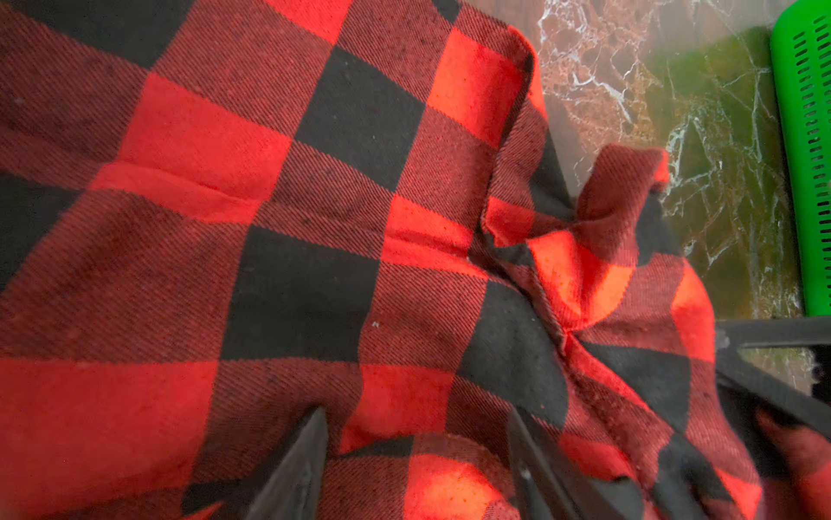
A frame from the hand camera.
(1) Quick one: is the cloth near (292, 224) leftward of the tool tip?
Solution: Yes
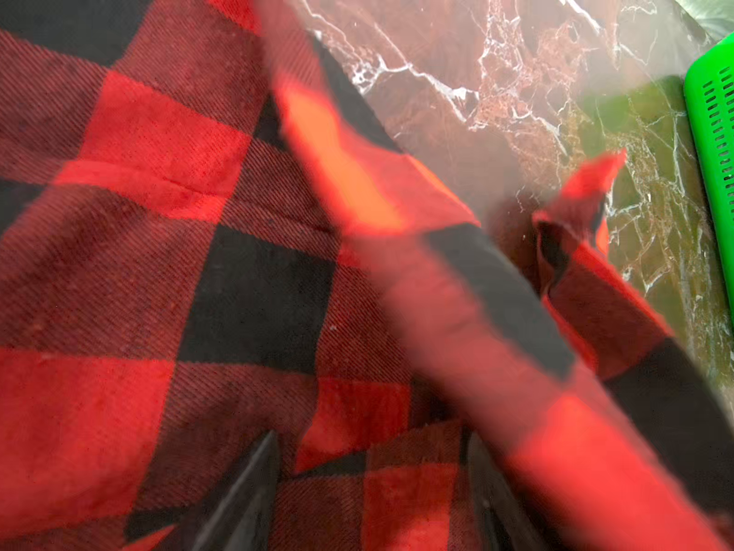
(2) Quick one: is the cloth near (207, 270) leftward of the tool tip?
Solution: Yes
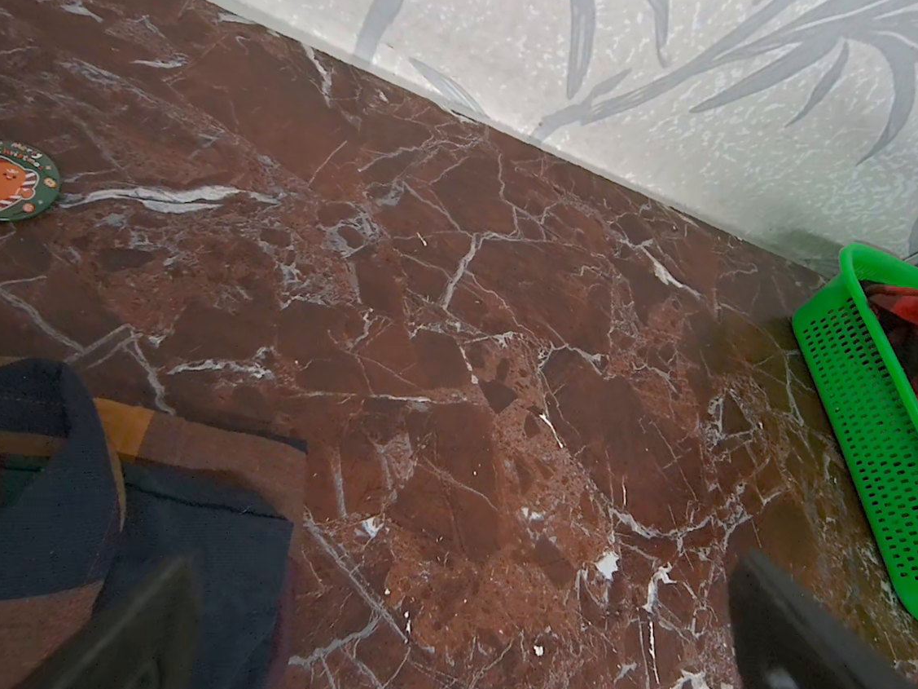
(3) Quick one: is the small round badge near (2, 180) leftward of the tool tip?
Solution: Yes
